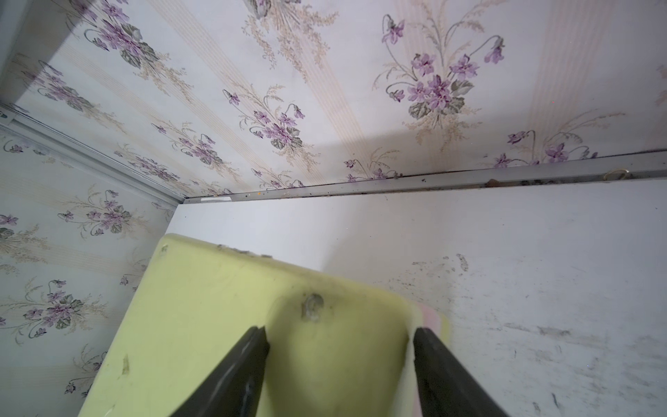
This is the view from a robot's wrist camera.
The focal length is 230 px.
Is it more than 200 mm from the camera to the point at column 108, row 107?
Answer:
Yes.
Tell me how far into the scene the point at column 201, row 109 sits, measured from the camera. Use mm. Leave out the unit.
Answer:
368
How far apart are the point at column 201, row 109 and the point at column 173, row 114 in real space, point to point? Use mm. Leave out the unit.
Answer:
63
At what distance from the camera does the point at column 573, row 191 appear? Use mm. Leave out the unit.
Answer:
257
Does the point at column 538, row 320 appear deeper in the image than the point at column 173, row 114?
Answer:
No.
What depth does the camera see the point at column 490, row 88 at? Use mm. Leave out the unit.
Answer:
246
